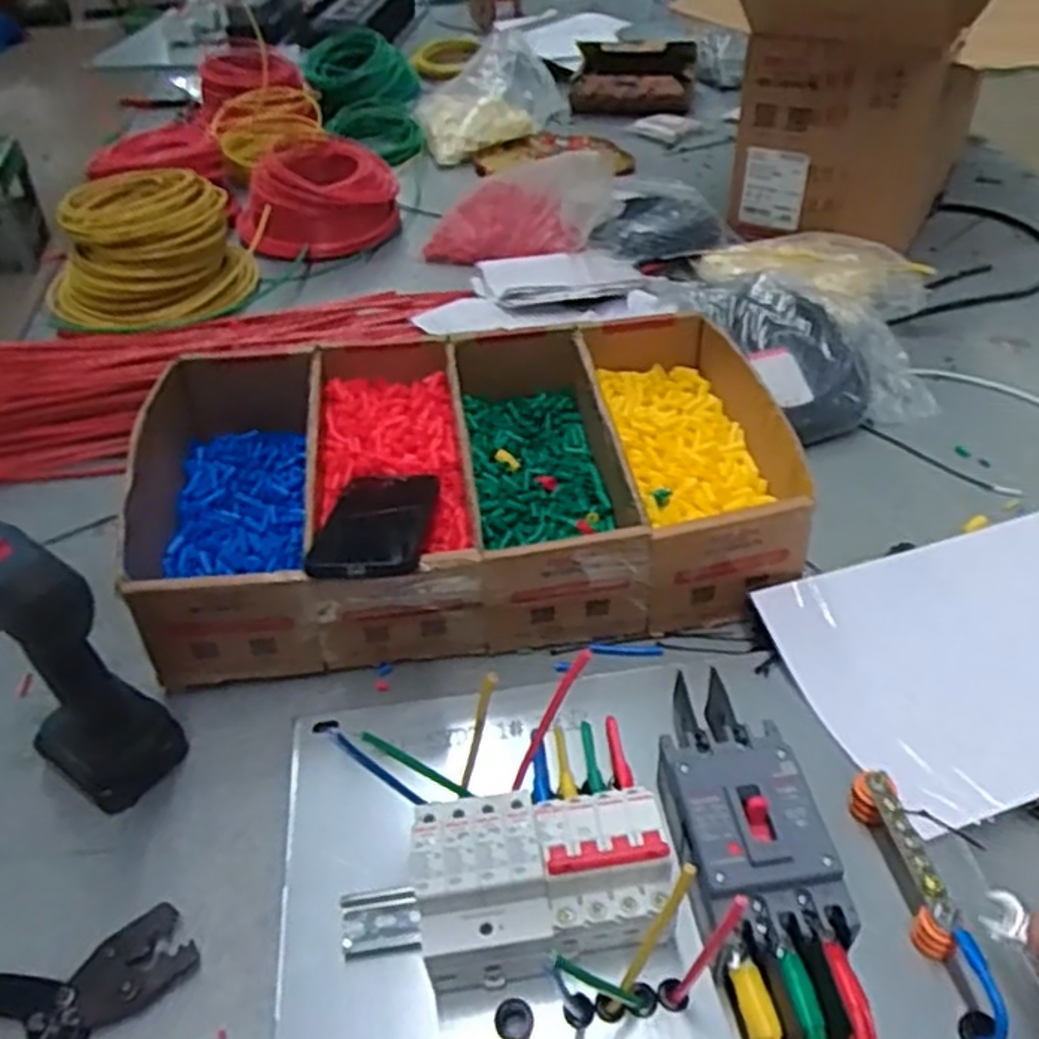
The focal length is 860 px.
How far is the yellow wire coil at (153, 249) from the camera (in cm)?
109.1
